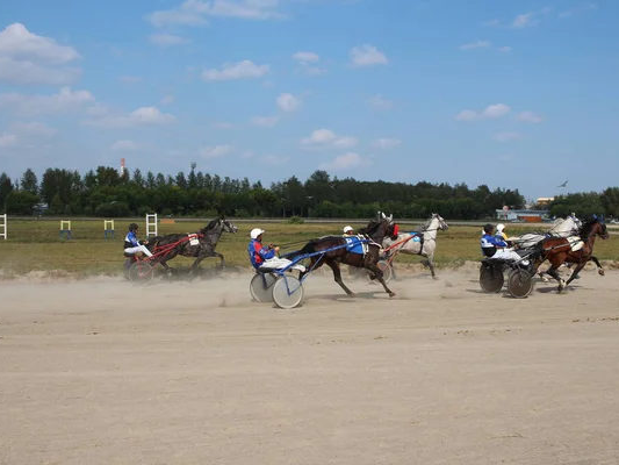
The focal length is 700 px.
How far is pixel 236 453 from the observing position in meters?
5.58

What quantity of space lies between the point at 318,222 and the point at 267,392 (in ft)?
198

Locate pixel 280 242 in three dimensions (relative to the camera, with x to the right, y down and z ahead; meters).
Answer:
(-1.50, 0.51, 35.97)

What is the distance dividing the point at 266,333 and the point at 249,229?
4034cm

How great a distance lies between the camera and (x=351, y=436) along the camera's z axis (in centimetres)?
595

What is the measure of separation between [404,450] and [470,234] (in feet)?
137

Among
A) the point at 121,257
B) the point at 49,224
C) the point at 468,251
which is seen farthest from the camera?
the point at 49,224

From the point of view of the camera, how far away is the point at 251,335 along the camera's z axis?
33.9 feet

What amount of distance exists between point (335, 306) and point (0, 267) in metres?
11.4

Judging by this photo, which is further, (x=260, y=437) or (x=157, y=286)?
(x=157, y=286)

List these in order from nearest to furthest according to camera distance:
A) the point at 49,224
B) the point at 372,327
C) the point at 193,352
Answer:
the point at 193,352
the point at 372,327
the point at 49,224

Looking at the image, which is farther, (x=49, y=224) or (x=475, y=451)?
(x=49, y=224)

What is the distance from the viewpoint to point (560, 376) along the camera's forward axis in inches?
307

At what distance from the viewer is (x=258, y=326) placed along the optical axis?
36.8 feet

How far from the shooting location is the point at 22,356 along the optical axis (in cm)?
883

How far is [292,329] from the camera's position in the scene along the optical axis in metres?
10.9

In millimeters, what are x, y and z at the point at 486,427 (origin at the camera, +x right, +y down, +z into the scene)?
(1572, 1733, 6170)

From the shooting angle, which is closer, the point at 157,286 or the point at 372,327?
the point at 372,327

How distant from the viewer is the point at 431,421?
6308mm

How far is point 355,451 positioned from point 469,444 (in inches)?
38.3

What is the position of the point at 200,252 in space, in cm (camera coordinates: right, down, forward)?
(-303, 57, 1942)

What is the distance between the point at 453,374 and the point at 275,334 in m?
3.36

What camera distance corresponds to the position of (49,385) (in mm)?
7394
